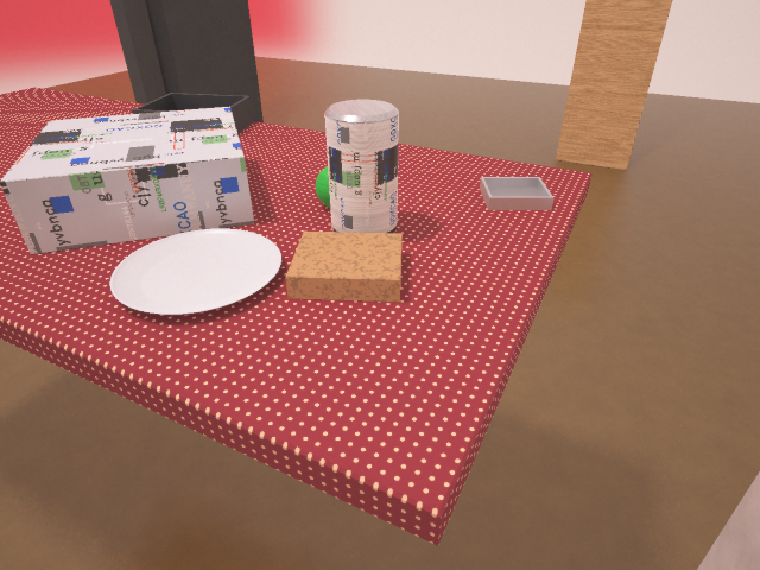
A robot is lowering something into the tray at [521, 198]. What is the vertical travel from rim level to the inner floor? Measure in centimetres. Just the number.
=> 1.1
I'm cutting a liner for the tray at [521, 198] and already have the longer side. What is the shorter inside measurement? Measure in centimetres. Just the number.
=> 5.5
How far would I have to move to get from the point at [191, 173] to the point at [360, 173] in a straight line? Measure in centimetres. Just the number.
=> 16.5
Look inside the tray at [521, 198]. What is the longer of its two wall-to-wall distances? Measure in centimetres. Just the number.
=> 6.3
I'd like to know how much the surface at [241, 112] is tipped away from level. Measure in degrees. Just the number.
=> 90
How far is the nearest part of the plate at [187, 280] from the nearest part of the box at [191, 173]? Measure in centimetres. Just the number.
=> 1.8
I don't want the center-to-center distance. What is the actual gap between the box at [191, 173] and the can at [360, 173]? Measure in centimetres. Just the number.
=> 8.3
